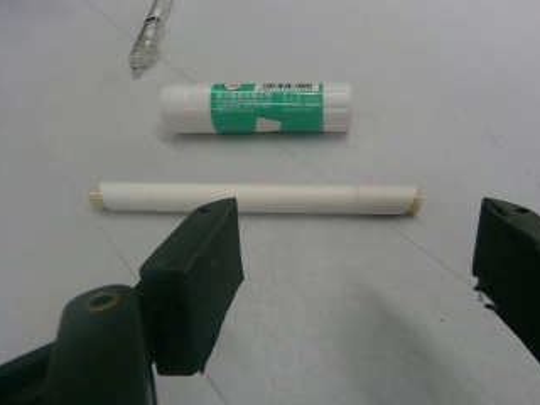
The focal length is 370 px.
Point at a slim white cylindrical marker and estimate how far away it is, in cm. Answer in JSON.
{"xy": [367, 199], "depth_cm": 16.3}
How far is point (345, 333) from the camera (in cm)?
13.7
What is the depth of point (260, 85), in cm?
19.0
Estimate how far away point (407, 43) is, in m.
0.26
